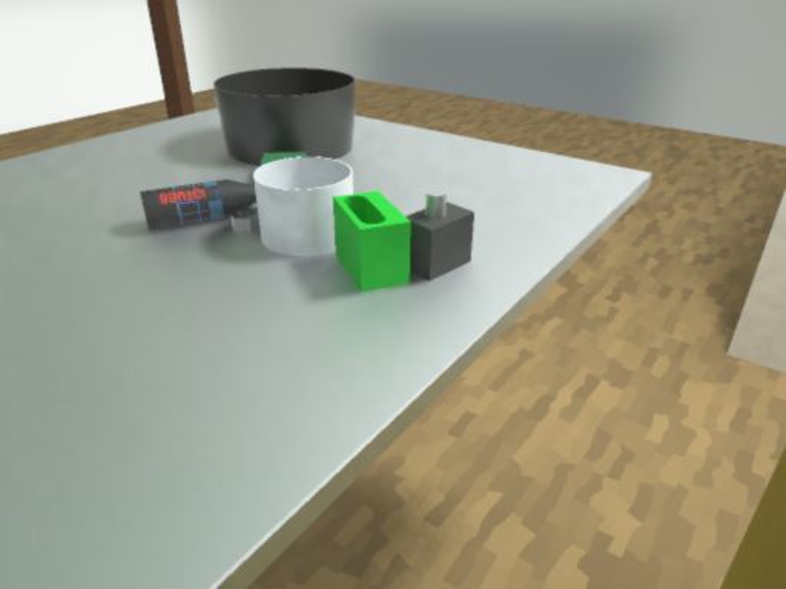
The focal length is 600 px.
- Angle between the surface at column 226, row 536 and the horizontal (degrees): 0
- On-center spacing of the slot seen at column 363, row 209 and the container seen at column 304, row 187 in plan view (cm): 12.6
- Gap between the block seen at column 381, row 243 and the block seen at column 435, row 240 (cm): 0.6
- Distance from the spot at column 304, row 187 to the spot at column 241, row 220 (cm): 9.9
